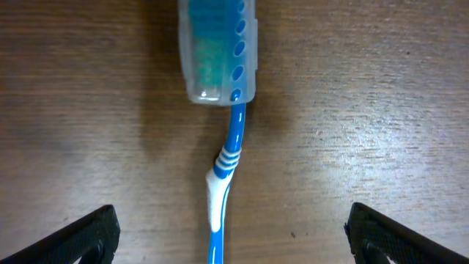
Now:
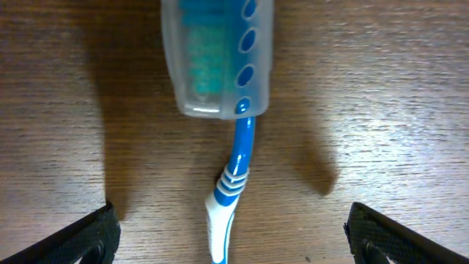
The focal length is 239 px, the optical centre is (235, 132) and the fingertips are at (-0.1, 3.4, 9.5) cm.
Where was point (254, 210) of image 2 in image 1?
[246, 188]
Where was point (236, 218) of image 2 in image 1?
[230, 194]
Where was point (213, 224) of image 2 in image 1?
[212, 195]
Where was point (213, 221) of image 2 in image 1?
[212, 193]
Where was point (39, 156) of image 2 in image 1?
[74, 137]
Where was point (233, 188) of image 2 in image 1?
[229, 162]
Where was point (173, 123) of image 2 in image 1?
[182, 111]
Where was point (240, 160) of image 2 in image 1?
[234, 140]
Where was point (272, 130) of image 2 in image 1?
[260, 119]
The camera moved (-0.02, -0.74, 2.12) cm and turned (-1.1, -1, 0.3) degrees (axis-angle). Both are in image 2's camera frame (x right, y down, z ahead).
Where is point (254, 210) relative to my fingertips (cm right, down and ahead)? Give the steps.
In image 1: (246, 188)
Lens distortion: small
With the camera's turn undone = (246, 188) rotated by (1.1, 1, -0.3) degrees = (250, 183)
Shift in y = 183 - 210 = -27 px
Pixels from centre = 183 - 132 = 51 px
Depth = (focal length · move down - pixels from centre · move ahead) / shift = (239 · (-0.74) - 51 · 2.12) / (-27) = (-176.86 - 108.12) / (-27) = -284.98 / (-27) = 10.6 cm
Right of the camera = (x - centre x) · depth / focal length = (254 - 235) · 10.6 / 239 = 0.8 cm
Down from the camera = (y - centre y) · depth / focal length = (210 - 132) · 10.6 / 239 = 3.5 cm
From the fingertips = (right, down, depth) - fingertips = (0.8, 3.5, 10.6) - (-0.1, 3.4, 9.5) = (0.9, 0.1, 1.1) cm
Between the fingers? maybe
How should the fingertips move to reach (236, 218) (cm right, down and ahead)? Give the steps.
In image 1: (230, 194)
Lens distortion: small
With the camera's turn undone = (230, 194) rotated by (1.1, 1, -0.3) degrees = (234, 189)
Shift in y = 189 - 218 = -29 px
Pixels from centre = 189 - 132 = 57 px
Depth = (focal length · move down - pixels from centre · move ahead) / shift = (239 · (-0.74) - 57 · 2.12) / (-29) = (-176.86 - 120.84) / (-29) = -297.7 / (-29) = 10.3 cm
Right of the camera = (x - centre x) · depth / focal length = (236 - 235) · 10.3 / 239 = 0.0 cm
Down from the camera = (y - centre y) · depth / focal length = (218 - 132) · 10.3 / 239 = 3.7 cm
From the fingertips = (right, down, depth) - fingertips = (0.0, 3.7, 10.3) - (-0.1, 3.4, 9.5) = (0.1, 0.3, 0.8) cm
Between the fingers? maybe
